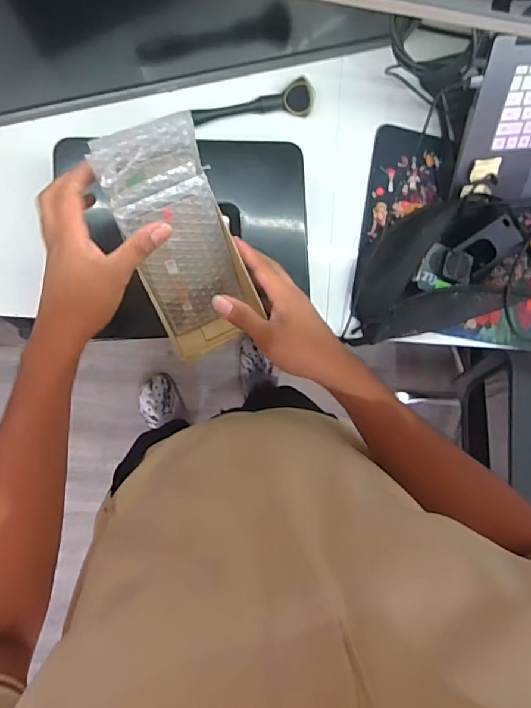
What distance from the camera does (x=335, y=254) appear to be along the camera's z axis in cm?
68.4

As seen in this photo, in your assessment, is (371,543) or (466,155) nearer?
(371,543)

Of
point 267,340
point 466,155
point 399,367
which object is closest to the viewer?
point 267,340

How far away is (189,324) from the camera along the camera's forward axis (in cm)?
54.2

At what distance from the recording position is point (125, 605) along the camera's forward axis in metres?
0.258

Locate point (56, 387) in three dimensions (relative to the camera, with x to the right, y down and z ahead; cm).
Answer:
(-17.3, 2.6, 39.2)

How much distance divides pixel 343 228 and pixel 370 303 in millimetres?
123

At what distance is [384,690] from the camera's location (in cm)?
20.2

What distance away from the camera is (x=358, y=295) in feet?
2.188

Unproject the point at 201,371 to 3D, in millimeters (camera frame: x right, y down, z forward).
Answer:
(-192, 47, 1417)

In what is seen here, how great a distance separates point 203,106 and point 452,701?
2.193 ft

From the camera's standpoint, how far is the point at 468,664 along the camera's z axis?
213 millimetres

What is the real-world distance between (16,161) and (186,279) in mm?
398

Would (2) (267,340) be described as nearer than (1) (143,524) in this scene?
No

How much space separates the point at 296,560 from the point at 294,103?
0.597m

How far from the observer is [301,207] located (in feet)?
1.910

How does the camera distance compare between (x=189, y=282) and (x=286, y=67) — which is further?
(x=286, y=67)

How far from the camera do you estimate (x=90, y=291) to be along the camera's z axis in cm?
40.0

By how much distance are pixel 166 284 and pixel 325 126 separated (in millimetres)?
377

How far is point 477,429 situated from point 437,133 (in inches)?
24.86

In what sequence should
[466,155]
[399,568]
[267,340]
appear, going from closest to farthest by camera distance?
[399,568], [267,340], [466,155]

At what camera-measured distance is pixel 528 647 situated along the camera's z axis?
0.219 m

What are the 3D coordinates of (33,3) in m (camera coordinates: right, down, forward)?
(-0.304, -0.459, 0.568)
